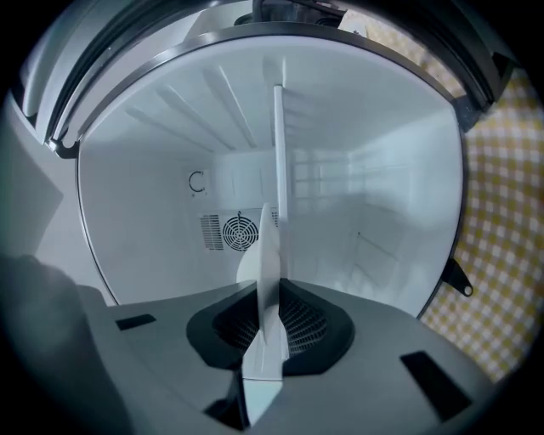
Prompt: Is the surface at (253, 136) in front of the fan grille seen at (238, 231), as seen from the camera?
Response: Yes

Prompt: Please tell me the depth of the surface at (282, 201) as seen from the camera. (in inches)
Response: Around 4.2 inches

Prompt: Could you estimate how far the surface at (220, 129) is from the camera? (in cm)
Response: Around 13.6 centimetres

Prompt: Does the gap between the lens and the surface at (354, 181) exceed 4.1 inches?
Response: Yes

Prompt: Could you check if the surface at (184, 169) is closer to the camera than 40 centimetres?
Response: Yes

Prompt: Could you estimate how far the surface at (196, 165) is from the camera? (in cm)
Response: Around 24.2 centimetres

